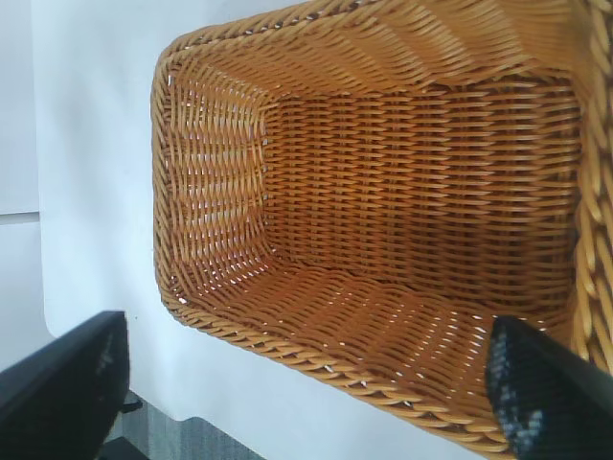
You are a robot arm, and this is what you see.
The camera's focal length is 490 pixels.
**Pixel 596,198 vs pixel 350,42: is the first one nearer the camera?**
Yes.

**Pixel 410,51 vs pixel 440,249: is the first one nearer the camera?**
Yes.

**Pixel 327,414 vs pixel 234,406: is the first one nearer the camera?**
Yes.

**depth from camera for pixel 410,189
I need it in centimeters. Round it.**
~30 centimeters.

